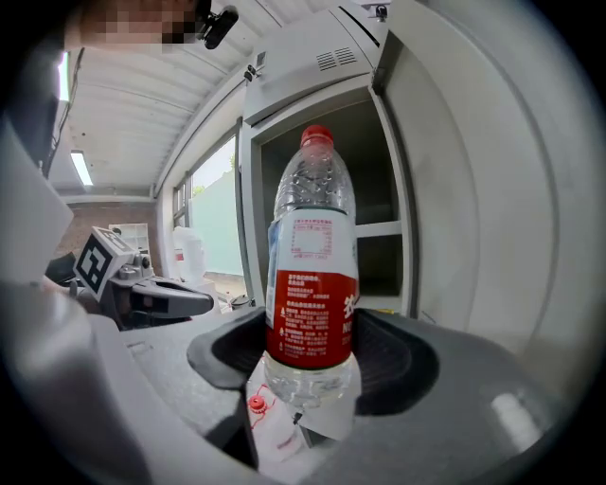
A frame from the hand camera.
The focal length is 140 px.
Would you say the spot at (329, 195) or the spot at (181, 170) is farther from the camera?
the spot at (181, 170)
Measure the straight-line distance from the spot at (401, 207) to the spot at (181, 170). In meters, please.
3.343 metres
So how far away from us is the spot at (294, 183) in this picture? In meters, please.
0.093 metres
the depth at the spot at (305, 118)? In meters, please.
0.218 metres
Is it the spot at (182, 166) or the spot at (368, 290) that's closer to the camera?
the spot at (368, 290)
